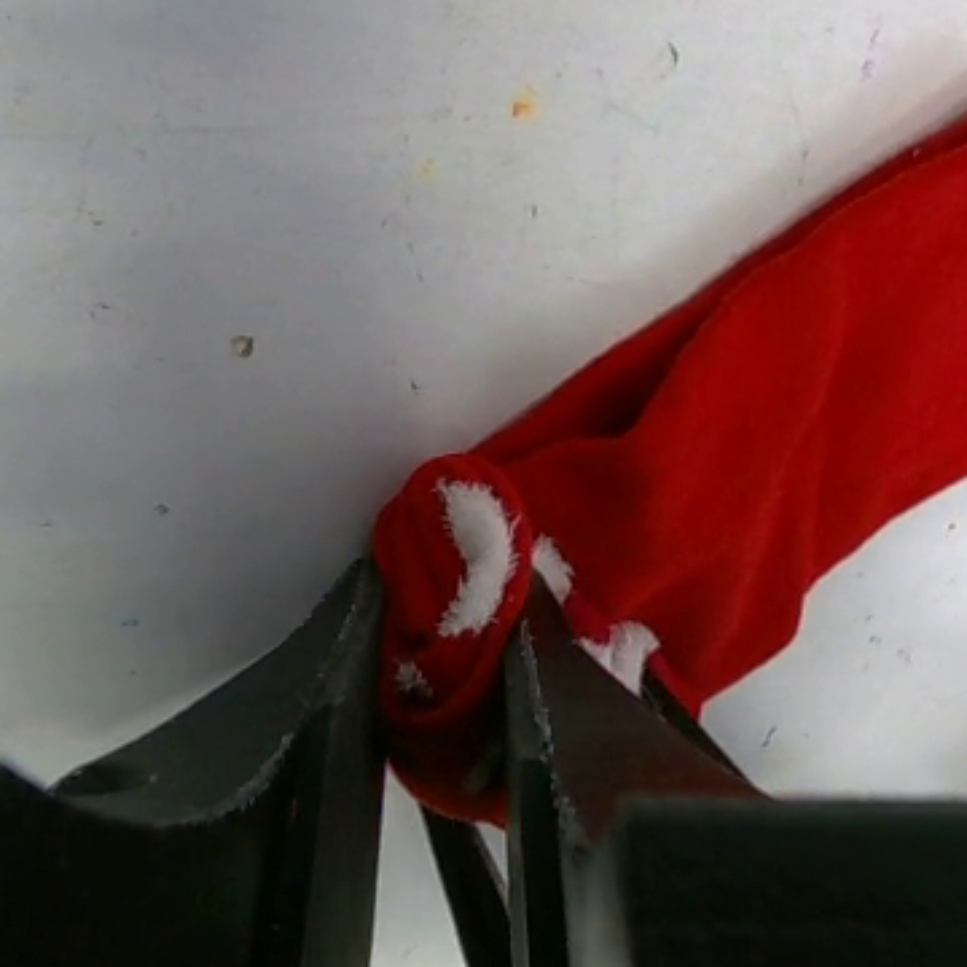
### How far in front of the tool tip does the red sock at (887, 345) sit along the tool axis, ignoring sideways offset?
4.6cm along the approach axis.

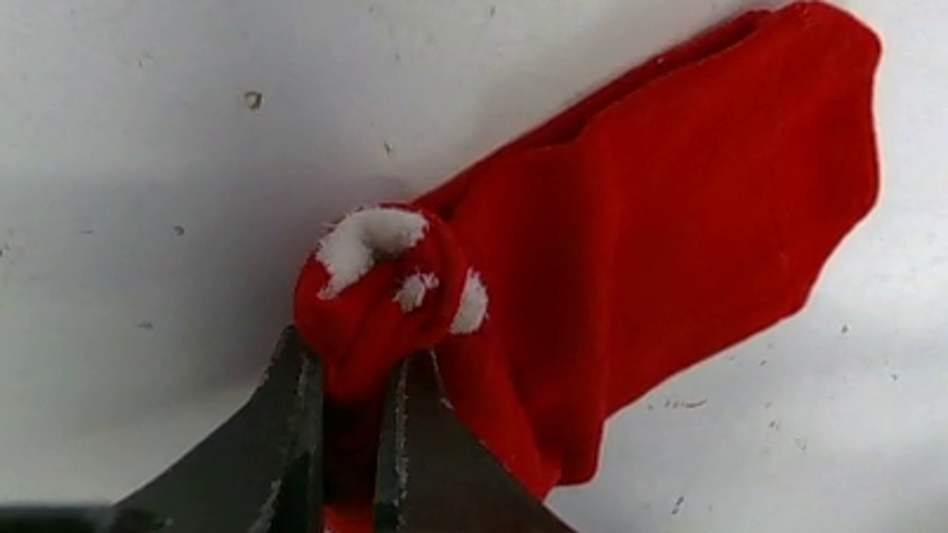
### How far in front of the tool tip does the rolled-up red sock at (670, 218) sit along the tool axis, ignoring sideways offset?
3.4cm along the approach axis.

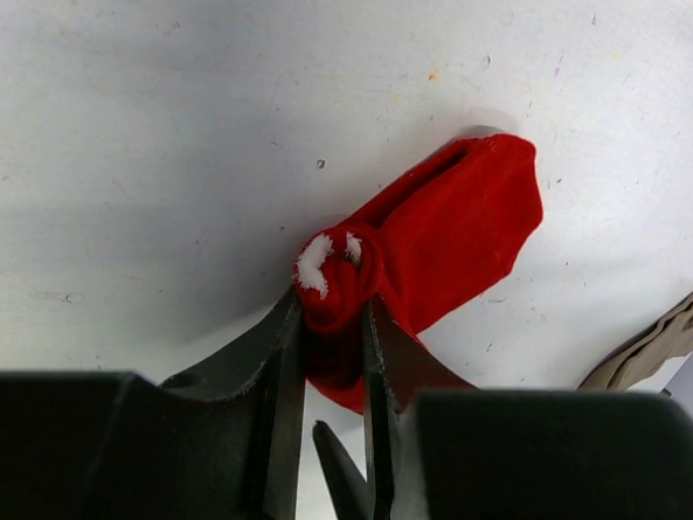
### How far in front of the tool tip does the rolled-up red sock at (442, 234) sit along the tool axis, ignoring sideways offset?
2.6cm along the approach axis.

